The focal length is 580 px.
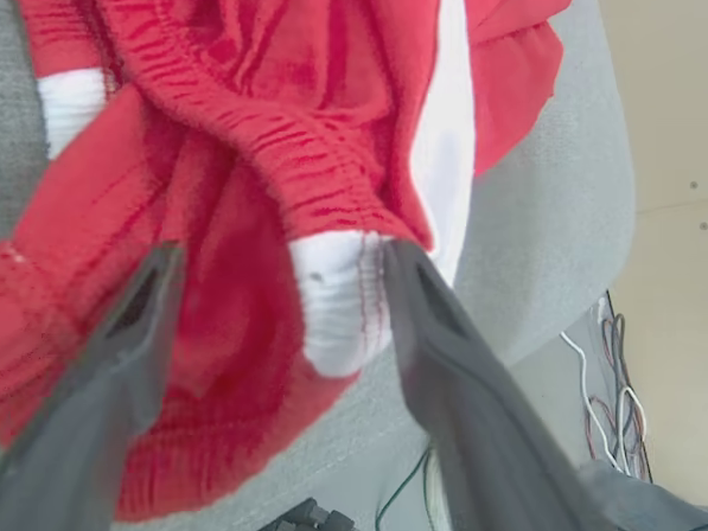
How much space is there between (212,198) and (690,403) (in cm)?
144.4

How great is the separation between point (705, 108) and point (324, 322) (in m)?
1.331

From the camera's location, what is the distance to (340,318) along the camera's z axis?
10.9 centimetres

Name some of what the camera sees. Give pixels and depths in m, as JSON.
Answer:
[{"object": "elastic waistband", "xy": [278, 145], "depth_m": 0.108}]

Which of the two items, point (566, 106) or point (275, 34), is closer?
point (275, 34)

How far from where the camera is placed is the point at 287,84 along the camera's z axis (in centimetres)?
12.9

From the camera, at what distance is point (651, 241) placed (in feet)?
4.252

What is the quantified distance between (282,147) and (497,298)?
214 mm

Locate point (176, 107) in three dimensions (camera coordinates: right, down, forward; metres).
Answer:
(-0.038, -0.034, 0.117)

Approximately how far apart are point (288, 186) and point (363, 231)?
0.016 meters

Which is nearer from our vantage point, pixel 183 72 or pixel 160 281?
pixel 160 281

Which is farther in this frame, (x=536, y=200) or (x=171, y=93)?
(x=536, y=200)

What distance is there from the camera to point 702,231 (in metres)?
1.250

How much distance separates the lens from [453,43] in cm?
13.6

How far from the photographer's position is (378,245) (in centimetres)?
10.9

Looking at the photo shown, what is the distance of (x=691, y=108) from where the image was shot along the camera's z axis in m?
1.211

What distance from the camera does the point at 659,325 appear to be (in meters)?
1.330

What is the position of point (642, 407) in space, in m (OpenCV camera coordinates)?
(0.623, 0.308, 1.344)
